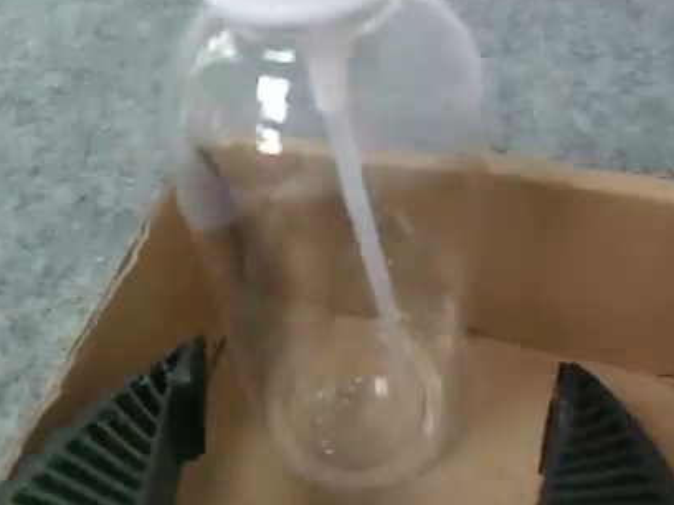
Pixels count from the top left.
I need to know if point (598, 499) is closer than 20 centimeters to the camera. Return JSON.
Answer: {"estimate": true}
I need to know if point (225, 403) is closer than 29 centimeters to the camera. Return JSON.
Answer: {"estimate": true}
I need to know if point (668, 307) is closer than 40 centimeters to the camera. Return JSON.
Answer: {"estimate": true}
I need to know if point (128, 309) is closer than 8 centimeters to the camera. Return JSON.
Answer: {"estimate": false}
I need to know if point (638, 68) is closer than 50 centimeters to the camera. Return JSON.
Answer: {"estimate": true}
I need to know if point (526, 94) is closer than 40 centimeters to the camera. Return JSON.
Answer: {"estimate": true}
